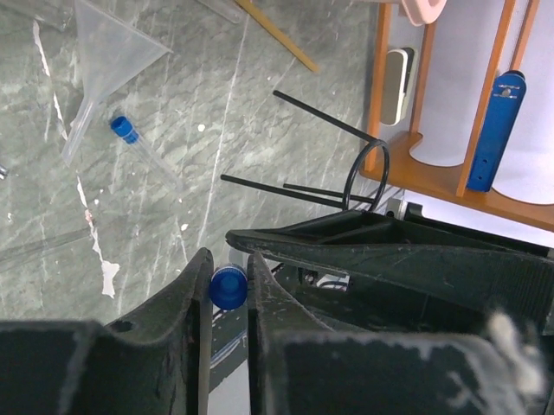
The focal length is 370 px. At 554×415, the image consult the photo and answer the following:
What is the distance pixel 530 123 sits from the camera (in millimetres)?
645

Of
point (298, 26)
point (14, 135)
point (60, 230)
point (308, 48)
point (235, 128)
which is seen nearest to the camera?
point (14, 135)

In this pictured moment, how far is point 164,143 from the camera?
11.99 inches

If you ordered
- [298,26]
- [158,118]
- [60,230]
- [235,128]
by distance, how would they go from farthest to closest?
[298,26] > [235,128] > [158,118] > [60,230]

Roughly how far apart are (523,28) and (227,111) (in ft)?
1.362

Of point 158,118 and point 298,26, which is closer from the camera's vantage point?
point 158,118

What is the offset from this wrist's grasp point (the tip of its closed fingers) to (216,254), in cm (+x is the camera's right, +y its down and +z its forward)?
(-4.9, 3.3, 25.8)

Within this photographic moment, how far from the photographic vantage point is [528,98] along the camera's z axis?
0.633 m

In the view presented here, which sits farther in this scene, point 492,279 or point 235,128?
point 235,128

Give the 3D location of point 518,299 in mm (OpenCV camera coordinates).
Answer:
(77, 30, 125)

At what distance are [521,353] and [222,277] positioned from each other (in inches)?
4.13

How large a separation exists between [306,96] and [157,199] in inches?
8.79

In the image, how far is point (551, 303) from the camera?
120mm

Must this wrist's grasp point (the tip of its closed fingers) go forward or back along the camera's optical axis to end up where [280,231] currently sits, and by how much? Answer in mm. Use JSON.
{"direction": "forward", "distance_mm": 32}

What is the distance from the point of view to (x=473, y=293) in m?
0.133

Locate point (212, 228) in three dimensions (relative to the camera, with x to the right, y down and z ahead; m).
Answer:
(-0.068, 0.022, 0.387)

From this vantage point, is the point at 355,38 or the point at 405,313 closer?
the point at 405,313

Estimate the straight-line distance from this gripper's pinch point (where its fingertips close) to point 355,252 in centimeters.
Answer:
4.9

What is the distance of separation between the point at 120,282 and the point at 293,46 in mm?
286

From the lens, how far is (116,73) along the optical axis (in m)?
0.251

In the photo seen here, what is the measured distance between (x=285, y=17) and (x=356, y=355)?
0.392 metres

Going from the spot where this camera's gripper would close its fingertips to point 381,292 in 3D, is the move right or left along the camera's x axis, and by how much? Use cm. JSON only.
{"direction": "right", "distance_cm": 6.7}

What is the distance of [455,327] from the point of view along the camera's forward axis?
0.153 m

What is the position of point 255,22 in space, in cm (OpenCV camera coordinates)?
(-2.0, -17.0, 34.1)

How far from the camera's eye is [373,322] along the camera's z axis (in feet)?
0.556

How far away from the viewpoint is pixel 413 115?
0.695 m

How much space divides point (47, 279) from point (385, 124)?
1.671 feet
